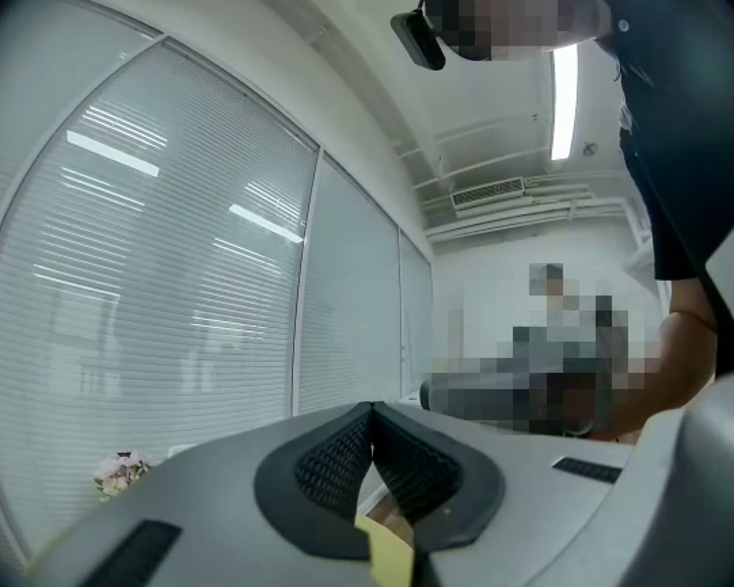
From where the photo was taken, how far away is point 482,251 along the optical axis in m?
2.75

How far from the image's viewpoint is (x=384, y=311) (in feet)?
5.08

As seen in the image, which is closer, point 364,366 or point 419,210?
point 364,366

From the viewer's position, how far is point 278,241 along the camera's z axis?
0.86m

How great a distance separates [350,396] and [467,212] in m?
2.52

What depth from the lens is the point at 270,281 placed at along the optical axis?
807 millimetres

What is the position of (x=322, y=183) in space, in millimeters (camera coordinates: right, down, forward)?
(-269, -663, 1140)

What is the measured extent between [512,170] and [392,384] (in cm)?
306.3

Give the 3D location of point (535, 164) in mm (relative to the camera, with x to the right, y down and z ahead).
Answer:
(2219, -1746, 2009)

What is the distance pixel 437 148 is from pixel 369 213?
148.1cm

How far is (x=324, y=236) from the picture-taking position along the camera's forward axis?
43.57 inches

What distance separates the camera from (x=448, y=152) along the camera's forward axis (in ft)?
7.08

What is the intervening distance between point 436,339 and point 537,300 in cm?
147.0

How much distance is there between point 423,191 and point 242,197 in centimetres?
277.2

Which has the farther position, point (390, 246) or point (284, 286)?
point (390, 246)

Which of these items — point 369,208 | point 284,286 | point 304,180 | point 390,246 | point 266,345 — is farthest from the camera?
point 390,246

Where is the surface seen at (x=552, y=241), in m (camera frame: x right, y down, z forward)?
(2.565, -0.744, 2.214)

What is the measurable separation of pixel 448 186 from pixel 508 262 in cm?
138.3

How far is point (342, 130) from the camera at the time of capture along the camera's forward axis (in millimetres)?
1380

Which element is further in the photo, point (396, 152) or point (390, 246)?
point (396, 152)

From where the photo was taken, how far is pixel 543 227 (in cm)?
232.4

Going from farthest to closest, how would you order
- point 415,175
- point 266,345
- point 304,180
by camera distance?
point 415,175
point 304,180
point 266,345

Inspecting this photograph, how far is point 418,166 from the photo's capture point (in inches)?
97.07
